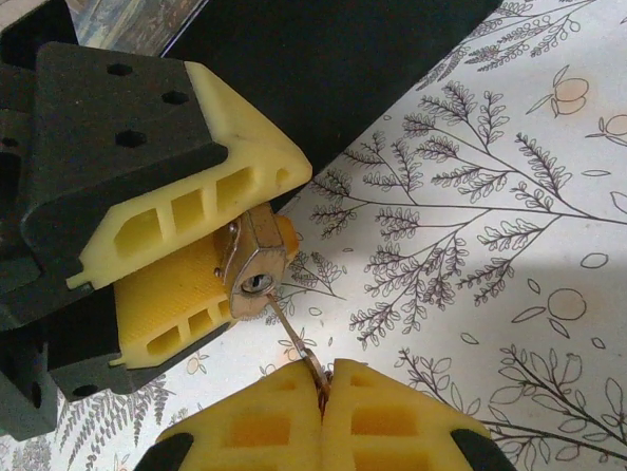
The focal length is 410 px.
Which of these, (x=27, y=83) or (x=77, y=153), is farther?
(x=27, y=83)

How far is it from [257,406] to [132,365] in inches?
2.06

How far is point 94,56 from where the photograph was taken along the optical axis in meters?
0.098

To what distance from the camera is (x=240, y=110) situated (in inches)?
3.90

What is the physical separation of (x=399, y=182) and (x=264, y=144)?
8.0 cm

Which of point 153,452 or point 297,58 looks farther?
point 297,58

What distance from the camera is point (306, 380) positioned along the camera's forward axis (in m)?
0.082

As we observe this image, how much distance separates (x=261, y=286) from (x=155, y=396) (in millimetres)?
141

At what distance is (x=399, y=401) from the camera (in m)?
0.073

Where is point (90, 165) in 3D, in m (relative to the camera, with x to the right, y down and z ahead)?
(-0.039, -0.012, 0.072)

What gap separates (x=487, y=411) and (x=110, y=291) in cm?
10.7

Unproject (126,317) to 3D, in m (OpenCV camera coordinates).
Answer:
(-0.048, 0.021, 0.106)

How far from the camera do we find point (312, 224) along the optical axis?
182mm

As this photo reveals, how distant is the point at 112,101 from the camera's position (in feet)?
0.281

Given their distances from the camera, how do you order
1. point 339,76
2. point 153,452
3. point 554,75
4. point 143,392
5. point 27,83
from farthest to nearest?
point 143,392, point 339,76, point 554,75, point 27,83, point 153,452

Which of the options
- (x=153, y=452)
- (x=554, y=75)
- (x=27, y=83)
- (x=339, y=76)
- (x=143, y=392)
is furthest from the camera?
(x=143, y=392)

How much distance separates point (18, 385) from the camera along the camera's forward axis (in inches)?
3.46

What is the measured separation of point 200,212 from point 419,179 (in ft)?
0.300

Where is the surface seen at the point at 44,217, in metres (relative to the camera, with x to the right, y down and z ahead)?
(-0.043, -0.003, 0.066)

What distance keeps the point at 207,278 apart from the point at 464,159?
0.097m

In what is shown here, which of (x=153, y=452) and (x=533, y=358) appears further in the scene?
(x=533, y=358)

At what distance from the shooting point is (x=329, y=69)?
15.3cm

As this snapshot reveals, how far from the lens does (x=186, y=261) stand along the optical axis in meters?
0.117
